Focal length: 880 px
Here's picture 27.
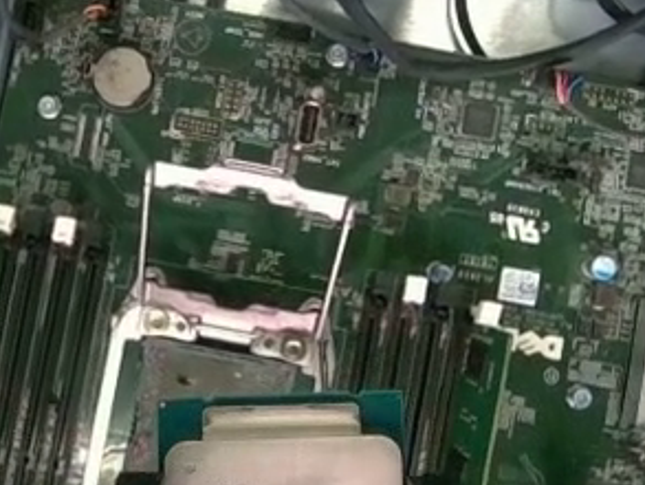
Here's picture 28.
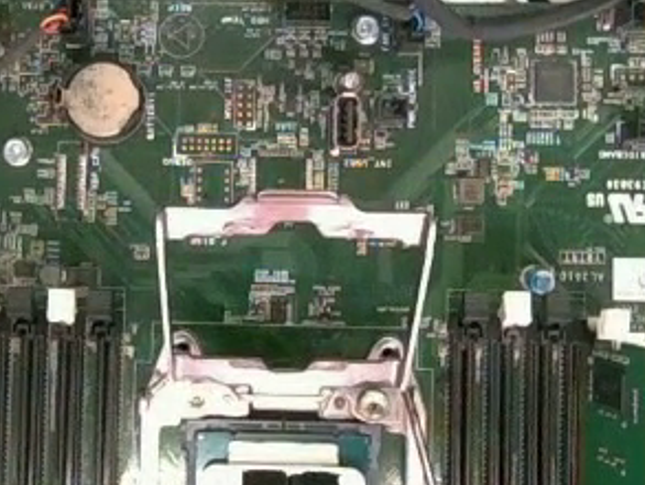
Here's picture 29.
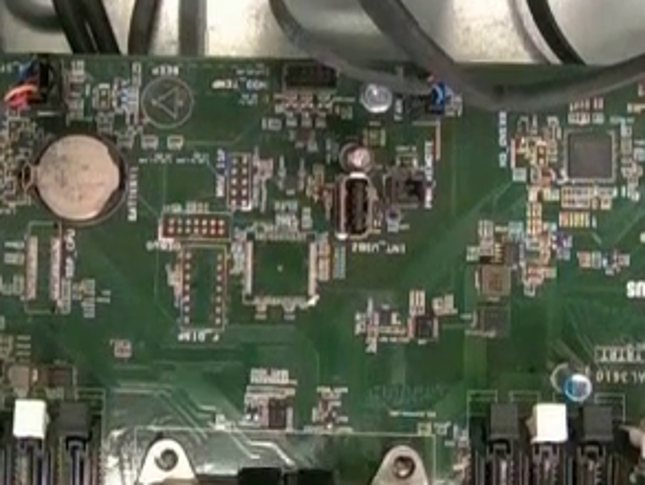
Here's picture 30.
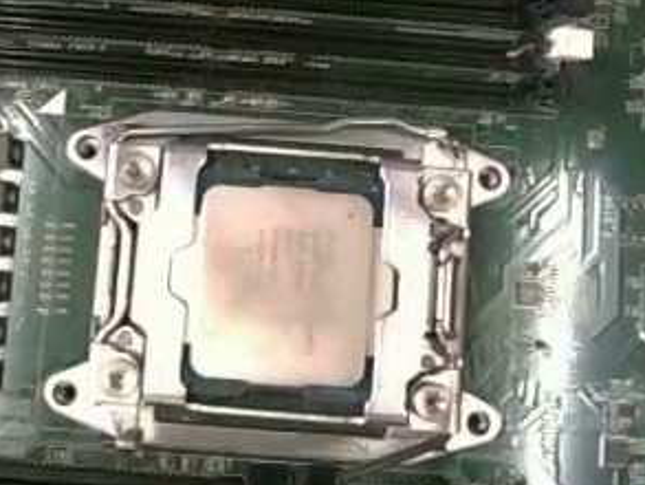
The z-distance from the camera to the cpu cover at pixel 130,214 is 19.6 centimetres.
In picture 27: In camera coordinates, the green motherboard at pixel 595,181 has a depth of 30.6 centimetres.
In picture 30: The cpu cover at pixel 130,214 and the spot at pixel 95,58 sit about 3.8 centimetres from each other.
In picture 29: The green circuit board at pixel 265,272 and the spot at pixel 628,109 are 9.6 centimetres apart.
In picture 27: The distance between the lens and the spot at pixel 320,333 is 29.5 centimetres.
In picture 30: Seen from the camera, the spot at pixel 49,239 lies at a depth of 19.6 centimetres.
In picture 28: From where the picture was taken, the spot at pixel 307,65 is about 23.7 centimetres away.
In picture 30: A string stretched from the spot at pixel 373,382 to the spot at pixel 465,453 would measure 2.9 centimetres.
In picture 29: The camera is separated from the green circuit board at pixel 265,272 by 21.1 centimetres.
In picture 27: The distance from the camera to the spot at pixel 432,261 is 30.2 centimetres.
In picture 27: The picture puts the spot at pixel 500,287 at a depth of 30.4 centimetres.
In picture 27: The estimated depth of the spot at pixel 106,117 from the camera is 29.3 centimetres.
